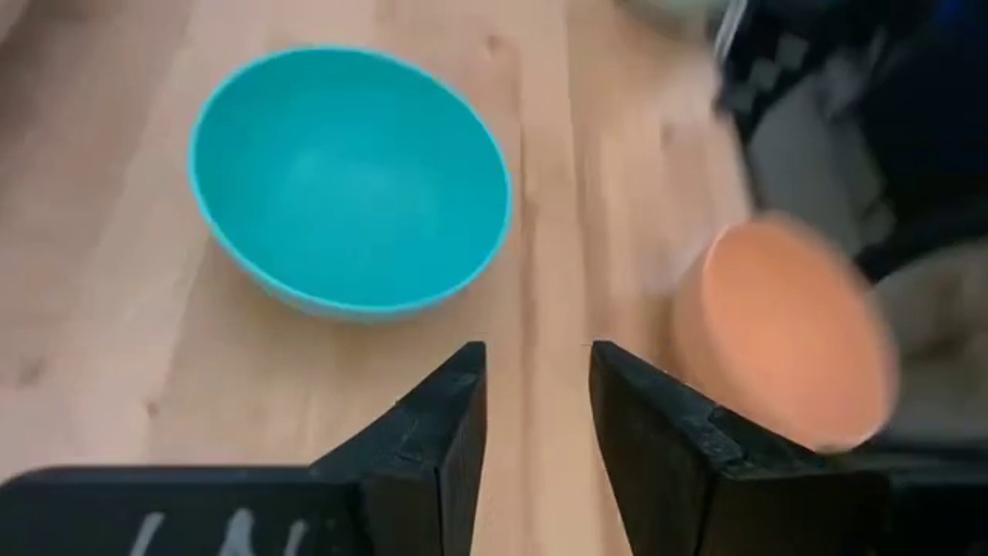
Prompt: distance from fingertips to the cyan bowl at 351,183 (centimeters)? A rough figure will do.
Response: 22 cm

